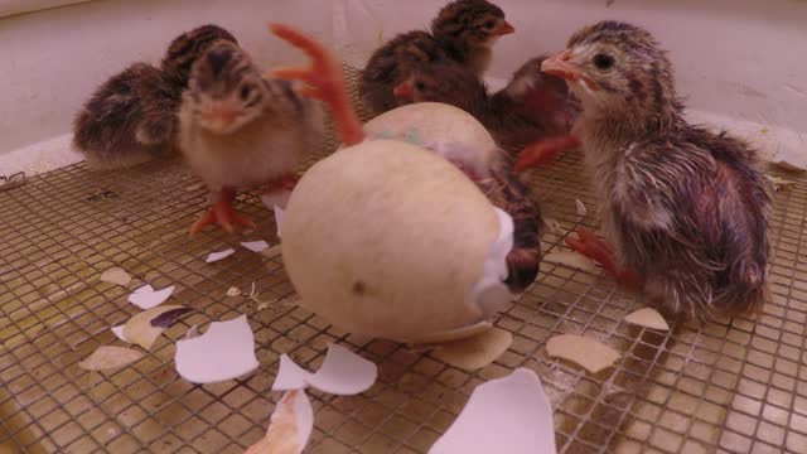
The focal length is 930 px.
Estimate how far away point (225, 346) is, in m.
0.217
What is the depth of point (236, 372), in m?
0.208
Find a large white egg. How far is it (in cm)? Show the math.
Location: (395, 244)
Edge pixels: (289, 201), (508, 294)
Apparent size = sqrt((508 - 289)^2 + (294 - 201)^2) = 238 px
Physical size: about 4.6 cm
Distance from the camera = focal length * physical size / apparent size = 930 * 4.6 / 238 = 18.0 cm
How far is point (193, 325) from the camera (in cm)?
22.8
